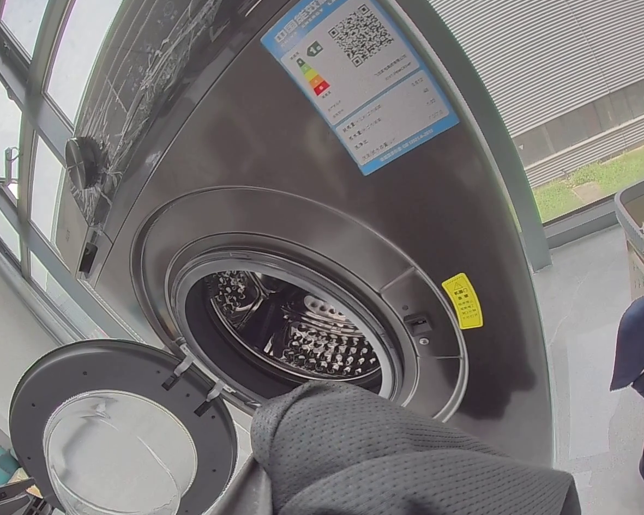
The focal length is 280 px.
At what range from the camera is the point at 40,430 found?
0.284m

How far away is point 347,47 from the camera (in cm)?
14.6

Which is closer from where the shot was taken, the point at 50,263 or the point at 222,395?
the point at 222,395

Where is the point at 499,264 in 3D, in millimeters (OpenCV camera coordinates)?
(125, 1, 187)

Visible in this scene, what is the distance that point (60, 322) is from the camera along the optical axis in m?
2.550

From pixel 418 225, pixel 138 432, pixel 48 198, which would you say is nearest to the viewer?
pixel 418 225

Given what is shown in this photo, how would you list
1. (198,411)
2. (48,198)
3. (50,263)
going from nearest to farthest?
(198,411) → (48,198) → (50,263)

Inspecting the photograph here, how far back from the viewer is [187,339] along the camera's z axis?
0.403 meters

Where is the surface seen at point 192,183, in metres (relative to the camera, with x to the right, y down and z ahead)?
(-0.110, -0.067, 0.229)

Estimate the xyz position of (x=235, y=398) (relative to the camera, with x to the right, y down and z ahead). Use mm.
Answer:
(-161, 267, 477)

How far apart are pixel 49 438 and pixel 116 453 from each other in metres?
0.134

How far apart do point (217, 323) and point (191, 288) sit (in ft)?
0.508

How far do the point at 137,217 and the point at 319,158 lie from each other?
0.709 feet

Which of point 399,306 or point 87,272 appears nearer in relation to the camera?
point 399,306

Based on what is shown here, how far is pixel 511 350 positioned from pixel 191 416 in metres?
0.481

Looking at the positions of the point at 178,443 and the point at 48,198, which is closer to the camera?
the point at 178,443

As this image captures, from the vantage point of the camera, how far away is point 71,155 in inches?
9.18

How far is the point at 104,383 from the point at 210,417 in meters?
0.195

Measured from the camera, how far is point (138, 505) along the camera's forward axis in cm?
35.0

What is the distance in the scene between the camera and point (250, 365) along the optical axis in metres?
0.471

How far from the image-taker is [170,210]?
0.257 m

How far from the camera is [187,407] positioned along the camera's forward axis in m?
0.408

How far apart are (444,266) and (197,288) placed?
0.308 m
